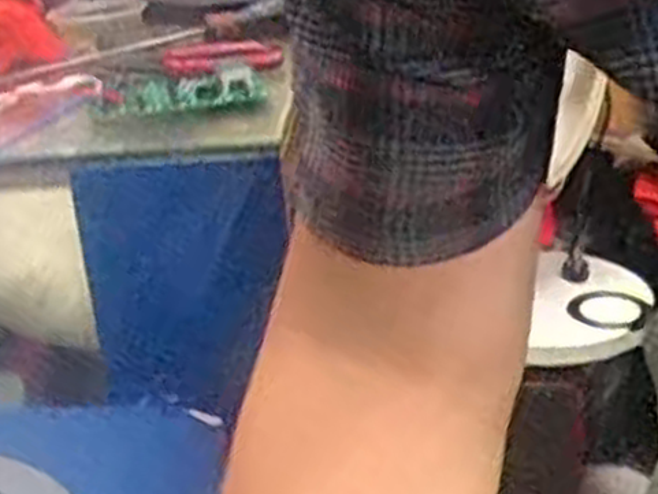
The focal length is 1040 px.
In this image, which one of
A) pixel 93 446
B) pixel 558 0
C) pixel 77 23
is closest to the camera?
pixel 558 0

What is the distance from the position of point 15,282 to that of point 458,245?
0.444m

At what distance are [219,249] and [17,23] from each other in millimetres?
295

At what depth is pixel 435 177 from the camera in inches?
12.89

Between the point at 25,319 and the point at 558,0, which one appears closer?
the point at 558,0

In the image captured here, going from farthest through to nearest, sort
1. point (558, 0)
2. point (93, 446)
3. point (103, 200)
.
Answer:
point (93, 446)
point (103, 200)
point (558, 0)

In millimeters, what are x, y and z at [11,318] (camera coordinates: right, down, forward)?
(-220, 49, 714)

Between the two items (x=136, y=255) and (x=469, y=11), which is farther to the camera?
(x=136, y=255)

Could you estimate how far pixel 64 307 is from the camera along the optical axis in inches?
28.01

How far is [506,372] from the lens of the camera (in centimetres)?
38.3

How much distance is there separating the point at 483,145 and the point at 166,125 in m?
0.339

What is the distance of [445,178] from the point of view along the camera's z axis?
0.328 metres

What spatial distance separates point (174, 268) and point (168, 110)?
10.2cm

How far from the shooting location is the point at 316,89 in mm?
329

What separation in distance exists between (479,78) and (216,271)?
0.351m

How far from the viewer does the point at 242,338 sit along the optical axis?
2.151ft

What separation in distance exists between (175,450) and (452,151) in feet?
1.344

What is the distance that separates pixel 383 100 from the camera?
1.050 feet

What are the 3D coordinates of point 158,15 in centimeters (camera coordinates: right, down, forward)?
(-14.1, -19.0, 84.6)

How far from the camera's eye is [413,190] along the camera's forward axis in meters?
0.330

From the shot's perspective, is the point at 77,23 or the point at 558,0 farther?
the point at 77,23

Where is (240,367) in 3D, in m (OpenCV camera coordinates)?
(-0.056, 0.076, 0.659)

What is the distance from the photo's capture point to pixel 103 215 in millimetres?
599
